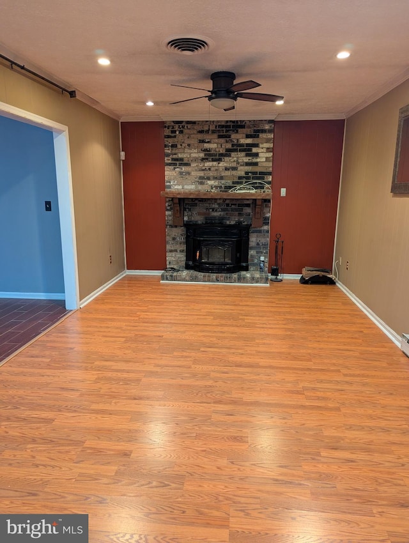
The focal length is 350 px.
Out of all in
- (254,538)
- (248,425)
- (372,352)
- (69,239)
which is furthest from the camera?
(69,239)

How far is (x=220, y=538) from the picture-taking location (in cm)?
143

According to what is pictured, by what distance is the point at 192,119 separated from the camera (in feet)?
17.6

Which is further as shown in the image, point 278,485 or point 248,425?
point 248,425

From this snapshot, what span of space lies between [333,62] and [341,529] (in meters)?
3.33

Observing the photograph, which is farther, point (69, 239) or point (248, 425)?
point (69, 239)

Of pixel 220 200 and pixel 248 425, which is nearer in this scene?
pixel 248 425

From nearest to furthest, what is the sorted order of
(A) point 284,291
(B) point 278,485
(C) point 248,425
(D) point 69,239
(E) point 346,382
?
(B) point 278,485 < (C) point 248,425 < (E) point 346,382 < (D) point 69,239 < (A) point 284,291

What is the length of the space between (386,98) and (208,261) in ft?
10.5

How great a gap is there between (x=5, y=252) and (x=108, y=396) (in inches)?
120

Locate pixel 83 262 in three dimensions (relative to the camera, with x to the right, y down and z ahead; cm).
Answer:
(-150, -11, 430)

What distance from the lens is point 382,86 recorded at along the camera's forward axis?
3.69 meters

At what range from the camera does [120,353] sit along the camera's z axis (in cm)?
304

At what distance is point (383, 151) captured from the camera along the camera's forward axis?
3752 mm

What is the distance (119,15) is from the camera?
221 cm

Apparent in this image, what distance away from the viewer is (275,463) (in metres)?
1.82

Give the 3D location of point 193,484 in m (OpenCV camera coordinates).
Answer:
(-0.05, 1.03, 1.68)

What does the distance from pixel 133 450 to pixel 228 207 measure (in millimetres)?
4269

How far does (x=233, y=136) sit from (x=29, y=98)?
3.08m

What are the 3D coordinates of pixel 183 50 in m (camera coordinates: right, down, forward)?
(-0.16, -1.73, 2.71)

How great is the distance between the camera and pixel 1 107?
9.14ft

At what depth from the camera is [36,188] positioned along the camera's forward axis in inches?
167

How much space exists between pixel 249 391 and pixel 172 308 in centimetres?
193
